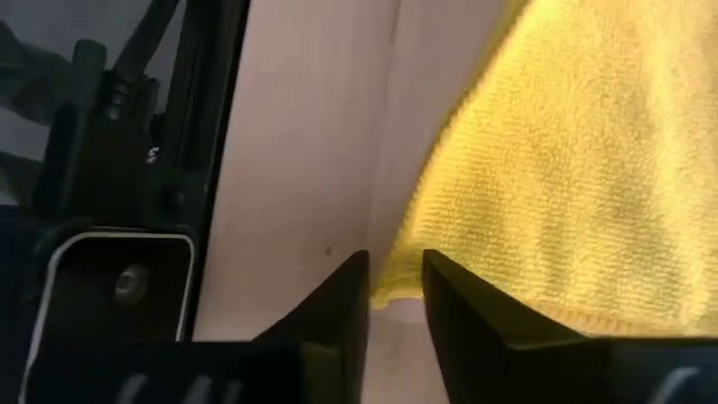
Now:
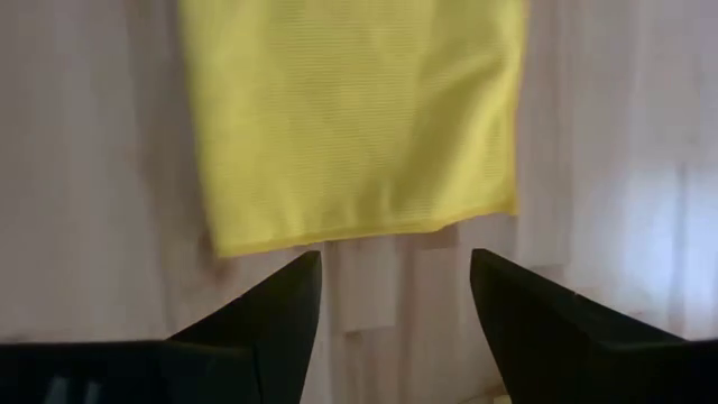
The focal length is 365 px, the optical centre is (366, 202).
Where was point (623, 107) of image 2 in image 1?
out of view
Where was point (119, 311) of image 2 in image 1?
out of view
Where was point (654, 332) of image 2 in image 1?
on the gripper
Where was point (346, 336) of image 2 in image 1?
out of view
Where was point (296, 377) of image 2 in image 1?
on the gripper
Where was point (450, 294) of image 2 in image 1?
out of view
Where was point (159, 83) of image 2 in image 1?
out of view
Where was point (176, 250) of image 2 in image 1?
out of view
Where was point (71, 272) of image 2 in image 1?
out of view
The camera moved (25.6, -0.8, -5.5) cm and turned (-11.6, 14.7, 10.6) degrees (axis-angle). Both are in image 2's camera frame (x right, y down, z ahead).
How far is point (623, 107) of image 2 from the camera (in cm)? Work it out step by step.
Match in image 1: out of view, so can't triangulate
Estimated depth ≈ 25.6 cm
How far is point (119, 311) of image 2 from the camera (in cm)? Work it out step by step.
Match in image 1: out of view, so can't triangulate
Estimated depth ≈ 20.4 cm
